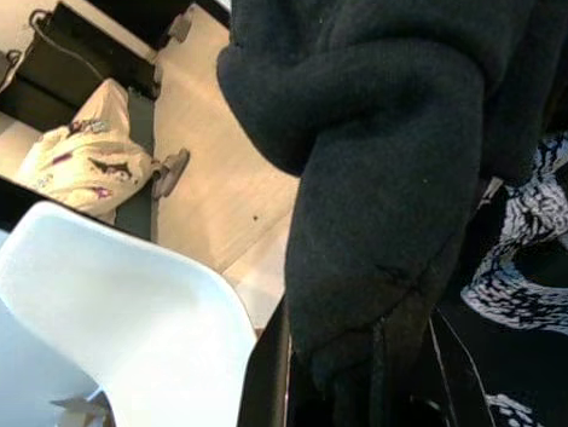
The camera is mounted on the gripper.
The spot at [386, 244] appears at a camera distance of 6.0 centimetres.
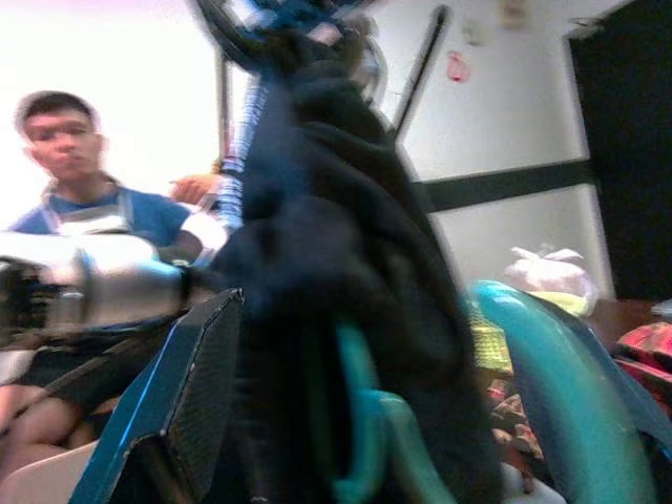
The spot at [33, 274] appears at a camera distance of 24.7 centimetres.
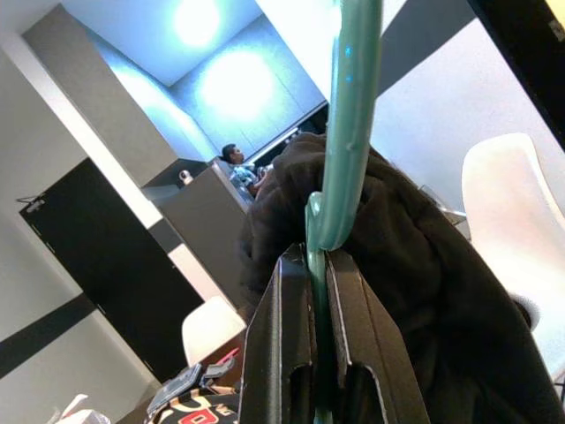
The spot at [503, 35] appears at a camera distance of 105.4 centimetres.
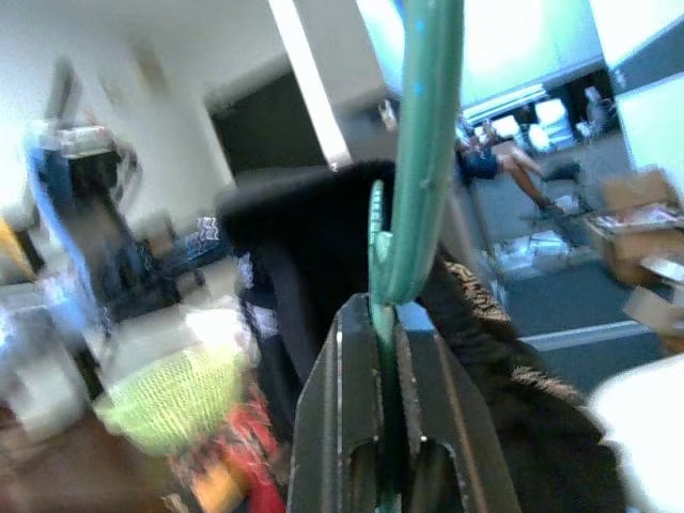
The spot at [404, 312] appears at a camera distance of 8.3 centimetres.
